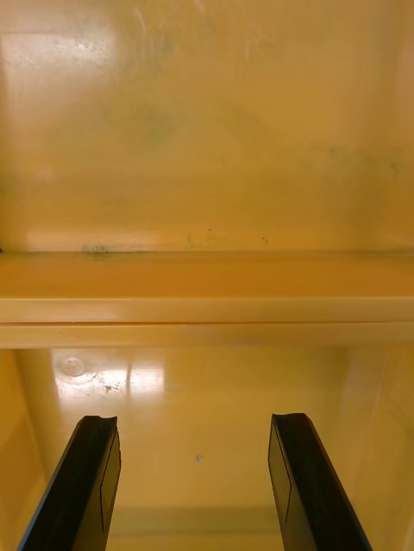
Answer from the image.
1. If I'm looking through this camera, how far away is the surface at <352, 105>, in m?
0.207
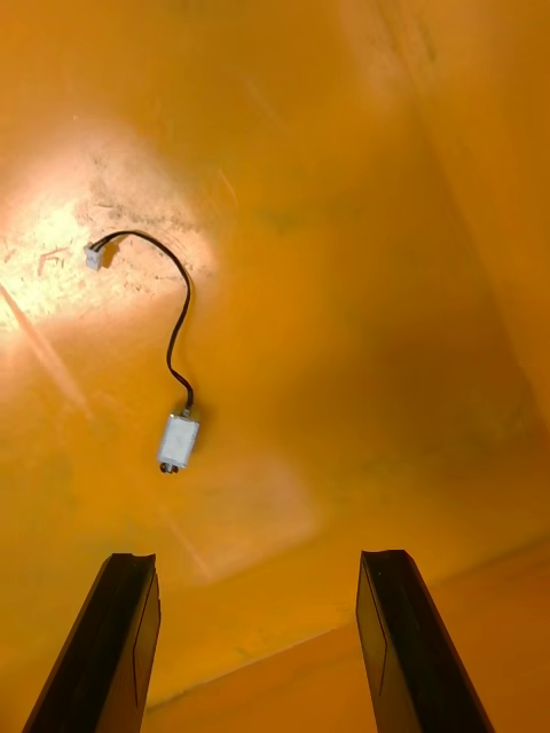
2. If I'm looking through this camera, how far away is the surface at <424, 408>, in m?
0.171
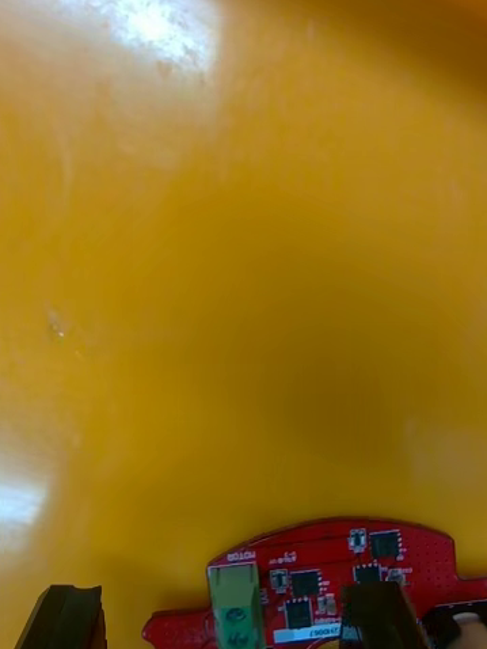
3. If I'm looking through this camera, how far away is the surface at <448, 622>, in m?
0.111
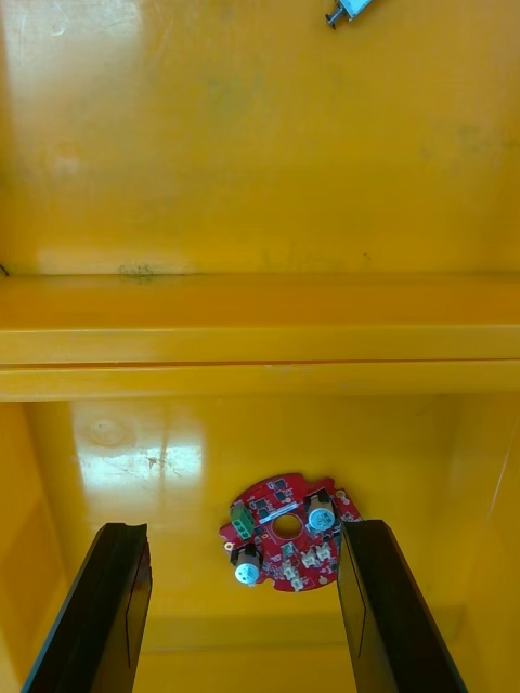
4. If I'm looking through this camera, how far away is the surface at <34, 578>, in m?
0.264
